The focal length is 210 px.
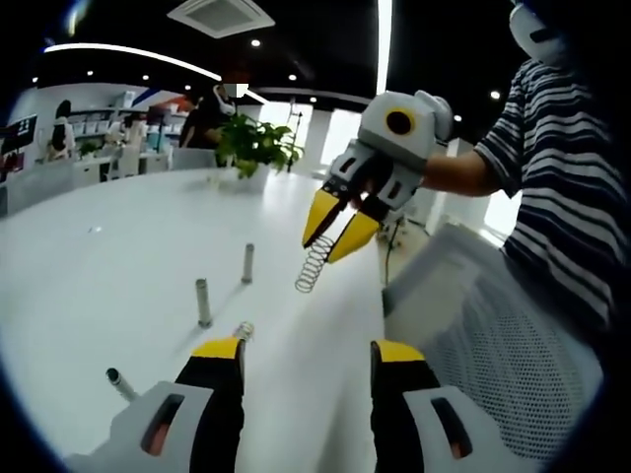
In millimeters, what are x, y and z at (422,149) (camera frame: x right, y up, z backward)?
(101, 86, -158)

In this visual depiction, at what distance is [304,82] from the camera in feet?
11.919

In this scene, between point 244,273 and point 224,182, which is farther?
point 224,182

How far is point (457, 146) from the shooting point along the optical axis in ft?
11.167

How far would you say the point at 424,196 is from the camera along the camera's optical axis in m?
4.201

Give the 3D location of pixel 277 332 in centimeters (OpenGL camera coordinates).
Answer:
(-3.8, -9.8, -21.4)

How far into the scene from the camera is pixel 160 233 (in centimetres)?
34.3

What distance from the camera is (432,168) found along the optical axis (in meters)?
0.272

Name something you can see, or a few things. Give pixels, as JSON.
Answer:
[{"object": "striped shirt", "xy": [562, 197]}]

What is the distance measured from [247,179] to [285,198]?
6.85 inches

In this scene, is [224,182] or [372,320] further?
[224,182]

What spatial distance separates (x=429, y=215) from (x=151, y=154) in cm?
542.7

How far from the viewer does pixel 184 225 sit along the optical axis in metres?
0.404

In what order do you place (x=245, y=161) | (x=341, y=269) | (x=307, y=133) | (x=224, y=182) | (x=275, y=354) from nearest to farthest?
(x=275, y=354) < (x=341, y=269) < (x=245, y=161) < (x=224, y=182) < (x=307, y=133)

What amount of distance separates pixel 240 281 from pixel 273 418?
0.196 metres

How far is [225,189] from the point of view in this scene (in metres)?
0.785

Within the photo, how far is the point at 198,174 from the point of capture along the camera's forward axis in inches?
40.35

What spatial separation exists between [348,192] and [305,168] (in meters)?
4.934
